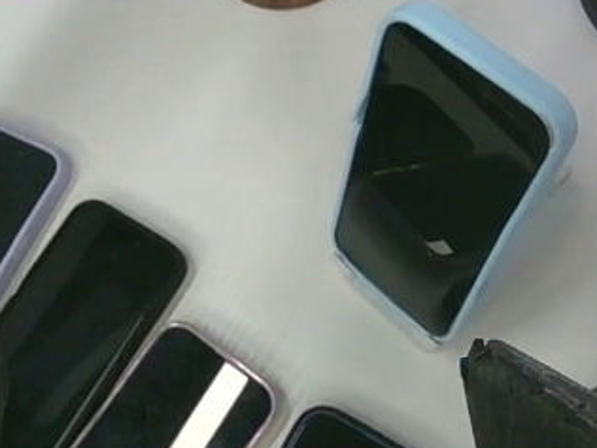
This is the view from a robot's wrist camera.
How far from the camera would you say the spot at pixel [577, 326] is? Report lengths in millimetres. -> 390 mm
In this image, which is closer: the spot at pixel [231, 365] or the spot at pixel [477, 103]? -> the spot at pixel [477, 103]
From where this photo was taken, how far away is the spot at pixel [106, 358]? Report lengths in millimetres. -> 409 mm
How much distance separates the camera from the spot at pixel [229, 231]? Report lengths in millimetres. -> 432 mm
Find the distance between the spot at pixel [388, 203] and the camera. Report lengths in millimetres. -> 335 mm
